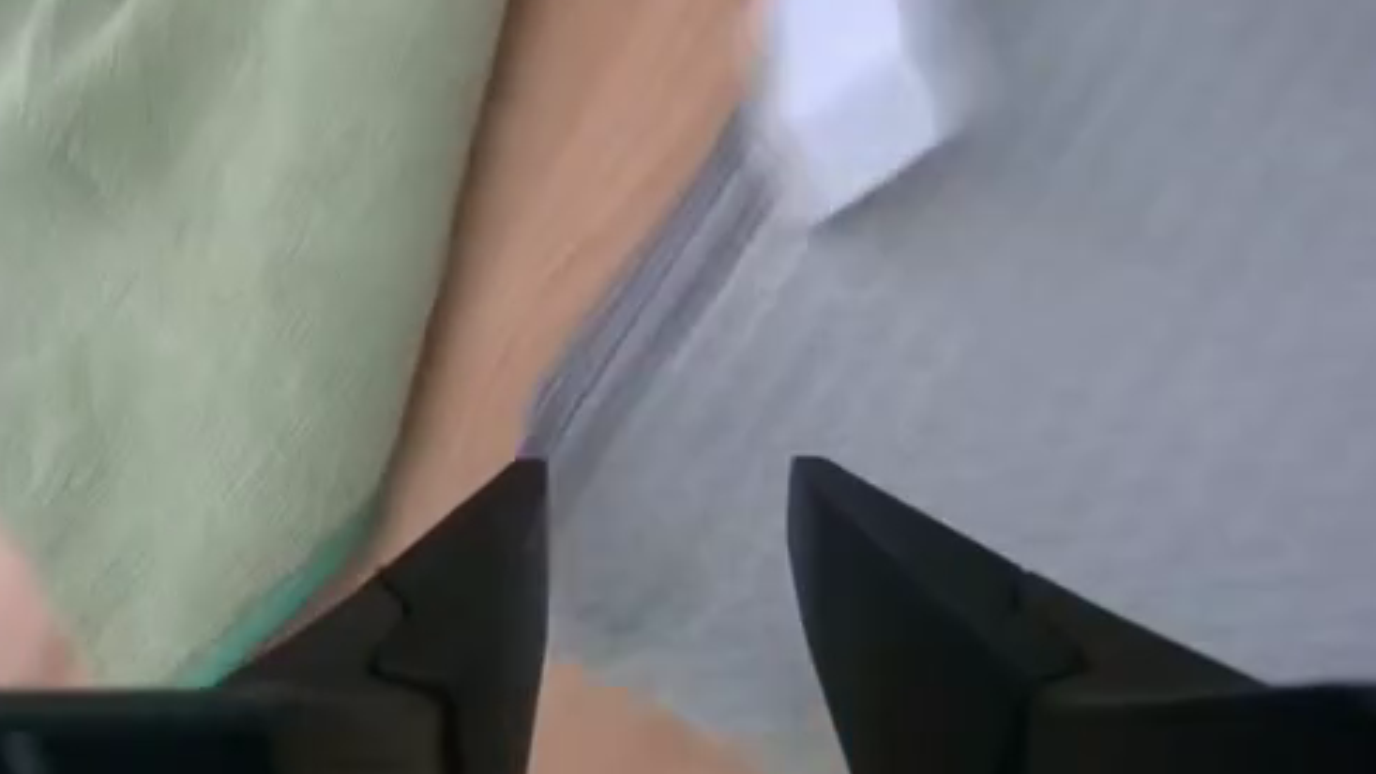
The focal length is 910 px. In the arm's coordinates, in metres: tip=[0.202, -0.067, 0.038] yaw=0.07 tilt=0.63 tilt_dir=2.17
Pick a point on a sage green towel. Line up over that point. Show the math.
Sage green towel: pixel (147, 26)
Going straight down, the gripper lands at: (758, 510)
Gap right in the image ≈ -0.128 m
Gap up in the image ≈ 0.106 m
Image right, in the arm's axes = (cos(yaw), sin(yaw)) = (cos(0.07), sin(0.07)) = (0.998, 0.070)
Image up, in the arm's axes = (-sin(yaw), cos(yaw)) = (-0.070, 0.998)
Move = gap right × image right + gap up × image up = -0.128 × (0.998, 0.070) + 0.106 × (-0.070, 0.998) = (-0.135, 0.097) m
Goal = tip + move = (0.202, -0.067) + (-0.135, 0.097) = (0.067, 0.030) m
Length of the move = √((-0.135)² + 0.097²) = 0.166 m
Already lined up (within 0.02 m)? 0.166 ≥ 0.02, so no
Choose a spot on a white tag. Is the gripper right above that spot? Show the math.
White tag: pixel (868, 85)
Going straight down, the gripper lands at: (758, 510)
Gap right in the image ≈ 0.023 m
Gap up in the image ≈ 0.071 m
Image right, in the arm's axes = (cos(yaw), sin(yaw)) = (cos(0.07), sin(0.07)) = (0.998, 0.070)
Image up, in the arm's axes = (-sin(yaw), cos(yaw)) = (-0.070, 0.998)
Move = gap right × image right + gap up × image up = 0.023 × (0.998, 0.070) + 0.071 × (-0.070, 0.998) = (0.018, 0.072) m
Goal = tip + move = (0.202, -0.067) + (0.018, 0.072) = (0.220, 0.005) m
Length of the move = √(0.018² + 0.072²) = 0.074 m
Lined up (within 0.02 m)? 0.074 ≥ 0.02, so no
